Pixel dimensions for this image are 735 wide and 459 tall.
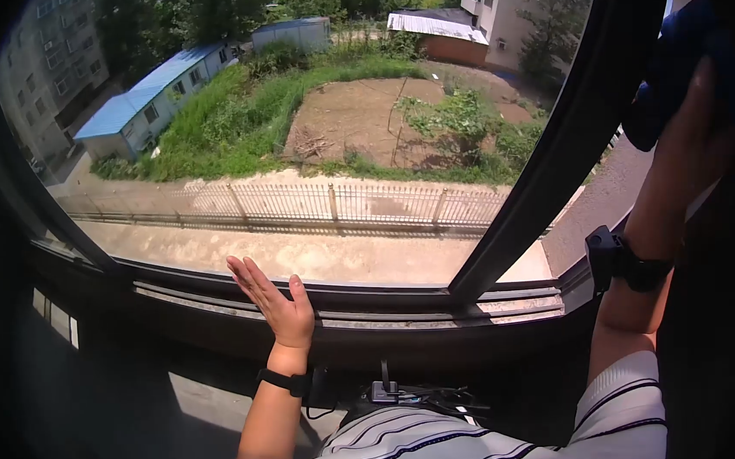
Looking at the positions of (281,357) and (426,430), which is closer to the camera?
(426,430)

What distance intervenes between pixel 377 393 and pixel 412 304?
0.20m

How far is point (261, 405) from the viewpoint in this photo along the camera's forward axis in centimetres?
30.5

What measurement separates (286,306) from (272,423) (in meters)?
0.19

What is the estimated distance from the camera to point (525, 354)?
1.27m

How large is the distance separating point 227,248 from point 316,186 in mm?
5449

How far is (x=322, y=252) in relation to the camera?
1.735ft

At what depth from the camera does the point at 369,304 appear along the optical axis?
42.5 cm

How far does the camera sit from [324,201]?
6.24 meters

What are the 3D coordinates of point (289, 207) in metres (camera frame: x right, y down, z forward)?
(-1.875, -0.517, 6.196)

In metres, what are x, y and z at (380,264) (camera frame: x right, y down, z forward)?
(0.024, 0.068, 0.516)

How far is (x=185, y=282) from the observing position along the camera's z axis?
0.43 meters

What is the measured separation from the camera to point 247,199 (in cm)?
598.2

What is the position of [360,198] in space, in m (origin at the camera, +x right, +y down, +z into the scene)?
(-0.168, -0.738, 6.305)

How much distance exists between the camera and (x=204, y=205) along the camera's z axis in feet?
20.30

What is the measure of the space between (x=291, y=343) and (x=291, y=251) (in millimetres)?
217

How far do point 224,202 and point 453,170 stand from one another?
7210mm

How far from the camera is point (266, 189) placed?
19.823 feet

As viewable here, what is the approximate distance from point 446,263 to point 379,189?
19.348 feet
